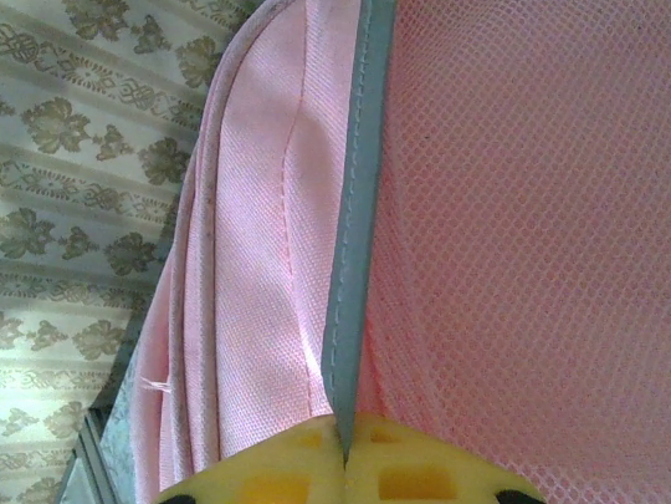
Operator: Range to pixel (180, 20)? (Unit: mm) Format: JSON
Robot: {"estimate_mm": 606}
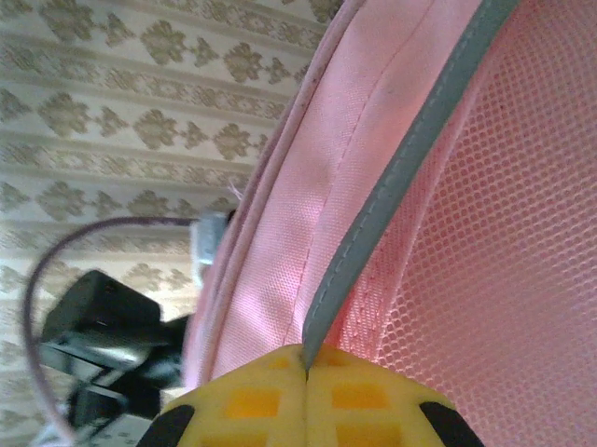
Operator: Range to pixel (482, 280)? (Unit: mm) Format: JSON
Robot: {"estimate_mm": 99}
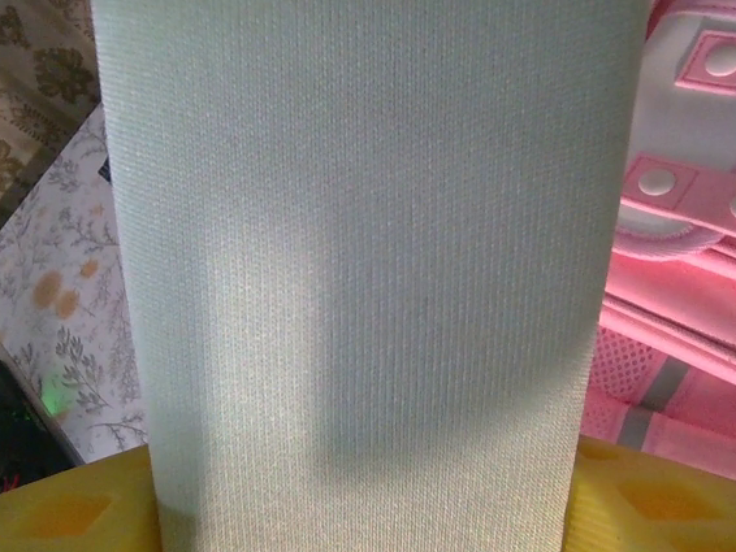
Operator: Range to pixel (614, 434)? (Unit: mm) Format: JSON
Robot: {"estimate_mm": 213}
